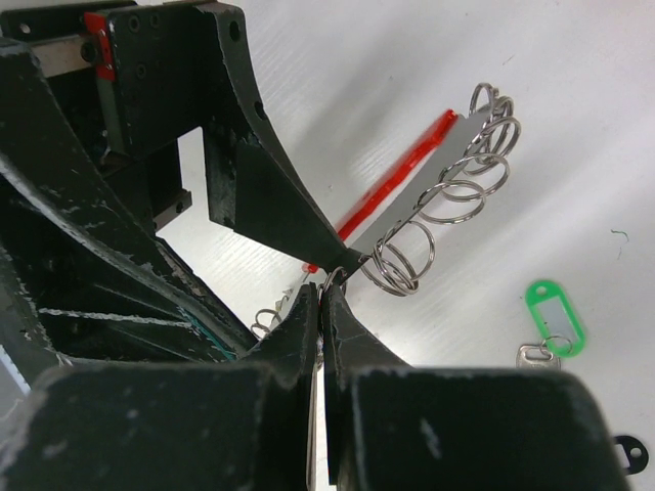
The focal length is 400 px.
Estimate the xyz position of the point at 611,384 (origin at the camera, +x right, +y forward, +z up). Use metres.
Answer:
(0.172, 0.239, -0.083)

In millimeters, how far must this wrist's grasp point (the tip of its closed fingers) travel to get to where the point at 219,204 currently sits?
80

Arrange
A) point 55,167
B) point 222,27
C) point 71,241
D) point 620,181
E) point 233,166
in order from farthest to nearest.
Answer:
1. point 620,181
2. point 233,166
3. point 222,27
4. point 71,241
5. point 55,167

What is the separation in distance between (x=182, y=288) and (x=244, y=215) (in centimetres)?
7.9

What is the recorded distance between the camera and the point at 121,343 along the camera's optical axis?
14.1 centimetres

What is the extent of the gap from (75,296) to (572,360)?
0.870ft

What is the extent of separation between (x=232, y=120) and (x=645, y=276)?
244 millimetres

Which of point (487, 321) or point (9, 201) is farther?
point (487, 321)

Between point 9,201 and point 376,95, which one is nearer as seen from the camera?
point 9,201

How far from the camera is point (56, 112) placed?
0.097m

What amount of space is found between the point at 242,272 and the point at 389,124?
0.484 ft

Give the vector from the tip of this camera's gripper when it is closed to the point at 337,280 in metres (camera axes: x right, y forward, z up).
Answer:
(0.006, 0.038, 0.001)

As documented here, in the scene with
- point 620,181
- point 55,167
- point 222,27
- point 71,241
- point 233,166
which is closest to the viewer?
point 55,167

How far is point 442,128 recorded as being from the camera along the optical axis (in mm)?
250

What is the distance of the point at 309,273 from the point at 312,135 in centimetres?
9.5

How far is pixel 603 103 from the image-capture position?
229 mm

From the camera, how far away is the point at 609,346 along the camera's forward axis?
237mm

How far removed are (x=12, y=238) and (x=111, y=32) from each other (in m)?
0.069

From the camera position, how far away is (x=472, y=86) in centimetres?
24.6

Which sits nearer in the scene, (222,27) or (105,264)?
(105,264)

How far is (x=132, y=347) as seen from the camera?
0.141m

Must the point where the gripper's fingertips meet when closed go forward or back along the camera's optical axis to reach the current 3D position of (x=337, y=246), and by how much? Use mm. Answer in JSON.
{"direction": "forward", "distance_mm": 34}

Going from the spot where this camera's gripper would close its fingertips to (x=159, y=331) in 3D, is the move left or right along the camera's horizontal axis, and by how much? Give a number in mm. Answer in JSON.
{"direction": "left", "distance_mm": 55}

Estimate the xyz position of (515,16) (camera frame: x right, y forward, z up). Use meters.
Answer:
(0.113, 0.237, 0.138)

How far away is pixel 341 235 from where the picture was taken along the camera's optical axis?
271 millimetres

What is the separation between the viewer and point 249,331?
130mm

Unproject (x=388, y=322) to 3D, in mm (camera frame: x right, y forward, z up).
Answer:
(41, 270, -51)
